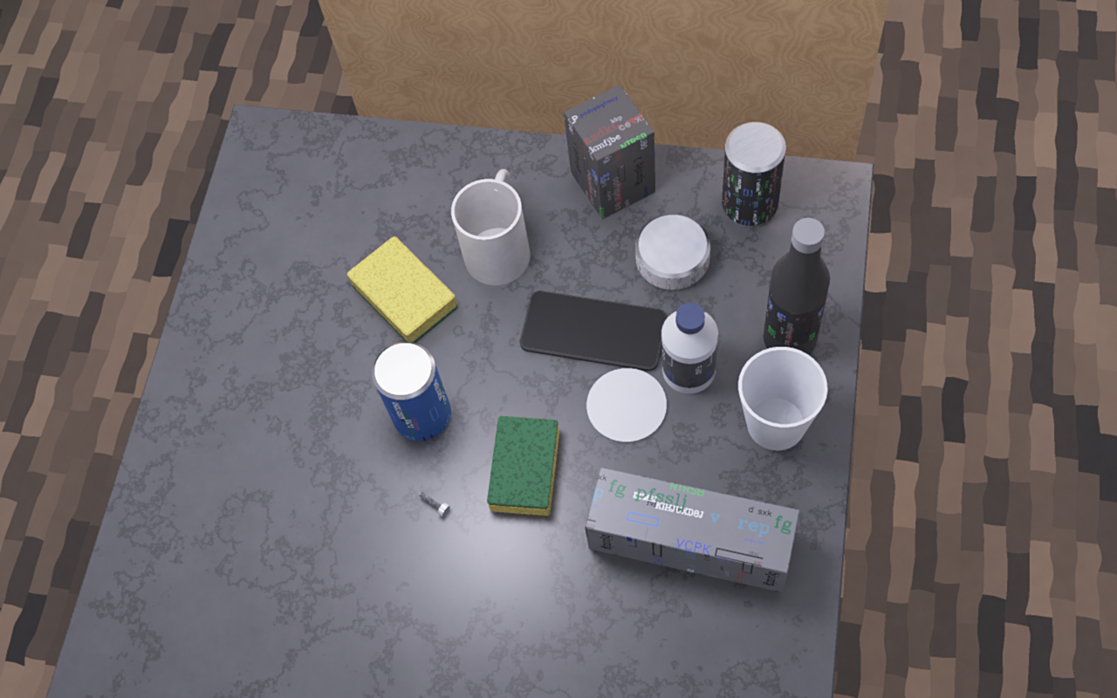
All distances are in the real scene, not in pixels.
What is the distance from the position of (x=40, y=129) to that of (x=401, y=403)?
5.843 feet

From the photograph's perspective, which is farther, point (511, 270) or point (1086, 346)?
point (1086, 346)

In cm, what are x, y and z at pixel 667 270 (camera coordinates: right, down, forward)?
(12.2, -8.9, 153.8)

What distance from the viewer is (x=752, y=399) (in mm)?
1471

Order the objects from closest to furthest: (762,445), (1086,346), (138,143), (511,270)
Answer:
(762,445)
(511,270)
(1086,346)
(138,143)

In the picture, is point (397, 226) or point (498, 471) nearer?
point (498, 471)

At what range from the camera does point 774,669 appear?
4.497 feet

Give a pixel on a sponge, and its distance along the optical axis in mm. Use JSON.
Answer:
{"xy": [402, 290], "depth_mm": 1557}

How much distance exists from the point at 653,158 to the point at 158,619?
29.08 inches

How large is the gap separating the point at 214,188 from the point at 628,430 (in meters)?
0.603

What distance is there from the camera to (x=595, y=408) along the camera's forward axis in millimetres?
1504

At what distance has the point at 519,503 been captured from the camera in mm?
1438

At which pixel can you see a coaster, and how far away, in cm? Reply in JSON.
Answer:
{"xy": [627, 405], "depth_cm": 150.3}

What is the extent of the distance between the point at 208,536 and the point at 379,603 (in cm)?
20.7

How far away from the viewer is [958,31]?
9.122 feet

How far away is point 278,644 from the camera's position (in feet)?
4.660

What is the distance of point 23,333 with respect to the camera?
8.655 feet

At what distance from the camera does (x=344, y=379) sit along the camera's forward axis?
1.548 meters

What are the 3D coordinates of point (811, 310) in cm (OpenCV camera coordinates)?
(26.0, -4.0, 140.9)
